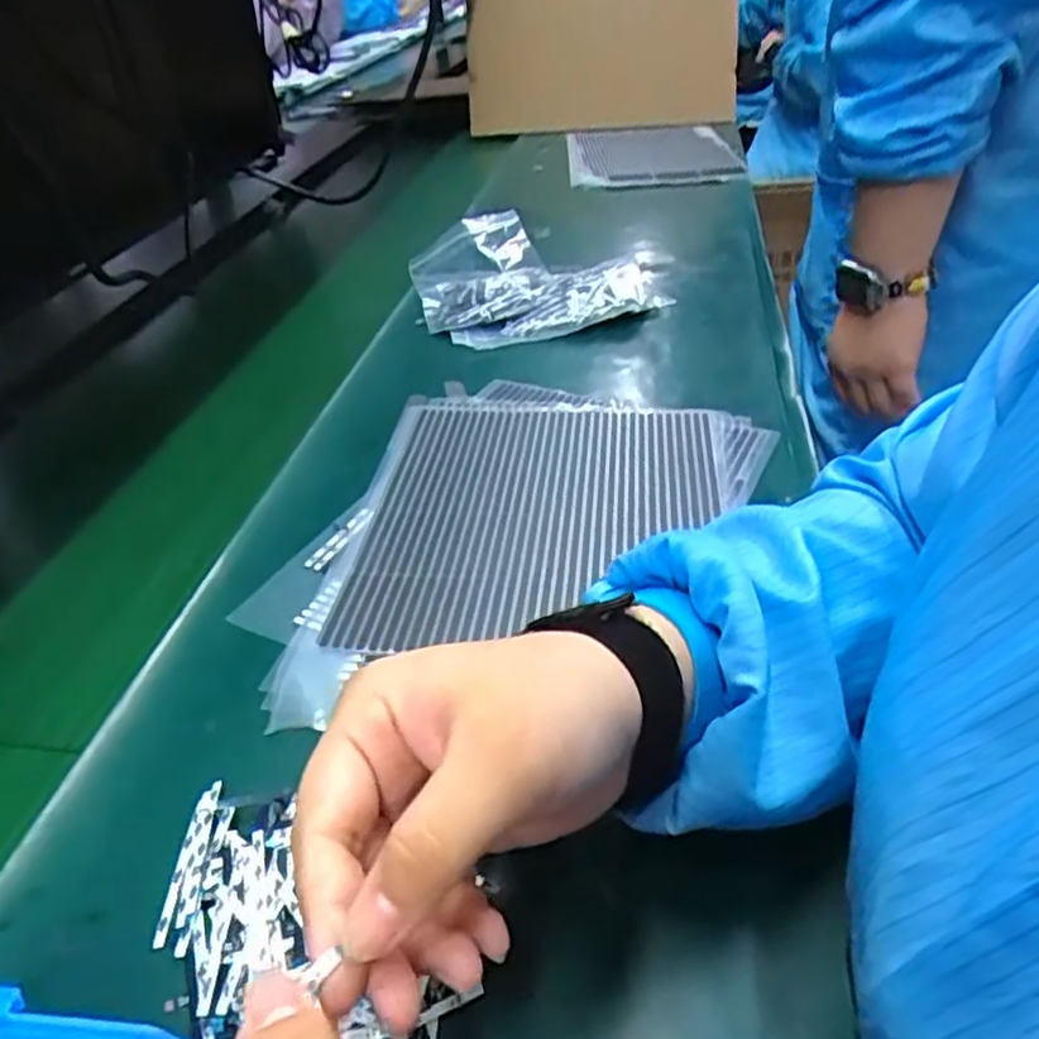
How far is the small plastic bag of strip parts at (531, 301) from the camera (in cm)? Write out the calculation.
Opposite edges: (423, 318), (654, 278)
Actual span ≈ 24.0 cm
Span in pixels = √((654 - 423)² + (318 - 278)²) = 234 px
Focal length ≈ 800 px
Distance from the camera = focal length × actual span / span in pixels = 800 × 24.0 / 234 = 82.1 cm
